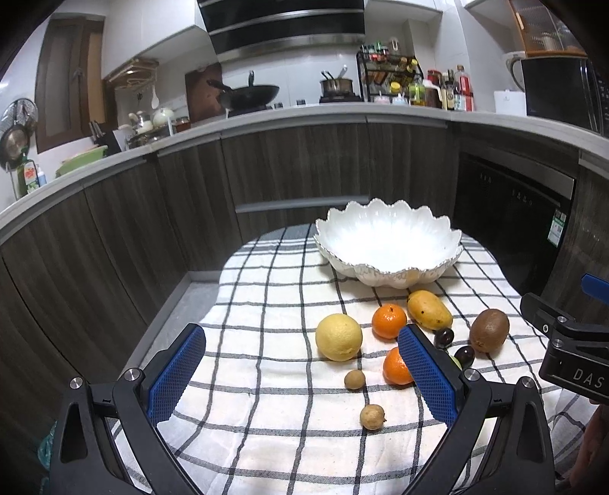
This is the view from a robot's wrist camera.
> How much more distant from the viewpoint is the counter @ x=267, y=114 than the white scalloped bowl @ x=386, y=244?
[a] 0.566 m [b] 0.270 m
b
> What is the range offset of the checked cloth @ x=274, y=324 behind the mango @ x=428, y=308?
[a] 0.050 m [b] 0.106 m
a
> Looking at this photo, is the point at x=263, y=169 or the kiwi @ x=489, y=329 farther from where the picture was taken?
[a] the kiwi @ x=489, y=329 [b] the point at x=263, y=169
b
